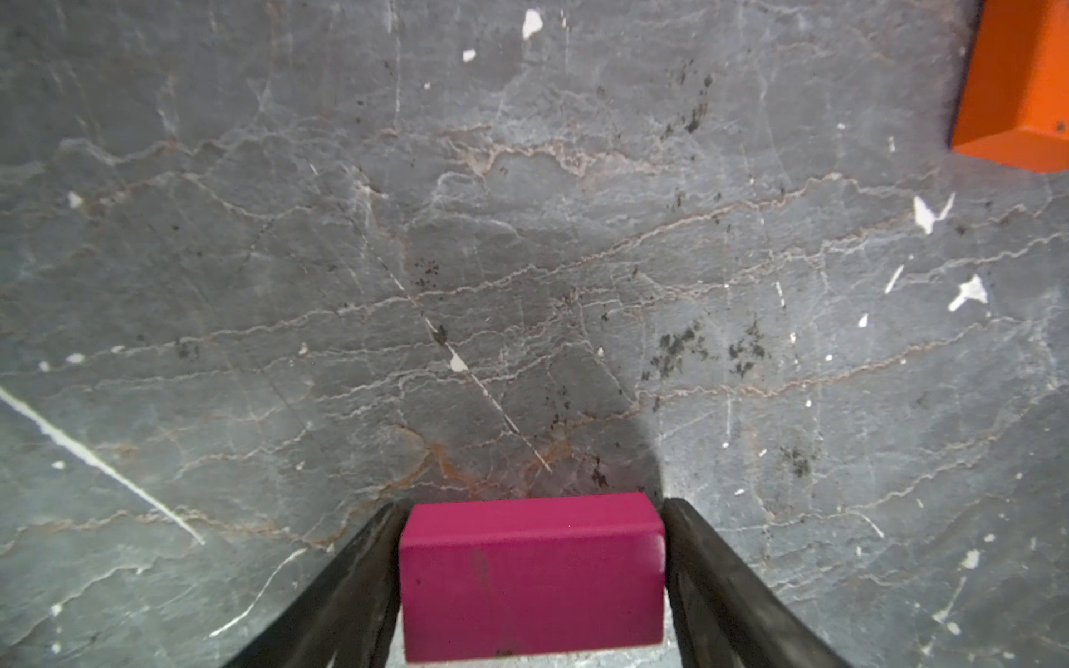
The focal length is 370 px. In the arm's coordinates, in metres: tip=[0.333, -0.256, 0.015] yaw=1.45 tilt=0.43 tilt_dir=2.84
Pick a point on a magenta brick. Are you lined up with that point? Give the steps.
Magenta brick: pixel (532, 578)
Spot straight below the gripper: (533, 530)
Offset right in the image ≈ -0.001 m
Offset up in the image ≈ -0.003 m
Image right, in the arm's axes = (cos(yaw), sin(yaw)) = (cos(1.45), sin(1.45)) = (0.121, 0.993)
Image up, in the arm's axes = (-sin(yaw), cos(yaw)) = (-0.993, 0.121)
Move = offset right × image right + offset up × image up = -0.001 × (0.121, 0.993) + (-0.003) × (-0.993, 0.121) = (0.003, -0.001) m
Target = tip + move = (0.333, -0.256) + (0.003, -0.001) = (0.336, -0.257) m
Distance to move = √(0.003² + (-0.001)²) = 0.003 m
Lined up (within 0.02 m)? 0.003 < 0.02, so yes
